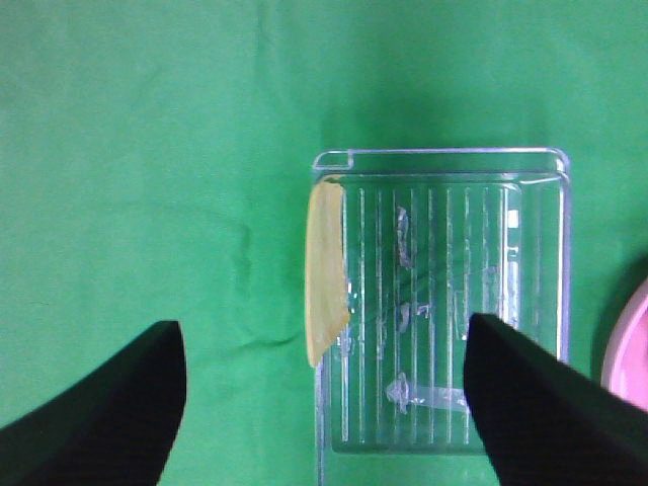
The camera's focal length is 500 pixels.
<question>Is the surface at [204, 277] at less than 0.7m from the camera?</question>
<answer>Yes.</answer>
<question>Is the surface at [212, 287] at less than 0.2m from the camera?</question>
<answer>No.</answer>
<question>Is the surface at [519, 246] at less than 0.2m from the camera?</question>
<answer>No.</answer>
<question>Is the surface at [256, 310] at less than 0.1m from the camera?</question>
<answer>No.</answer>
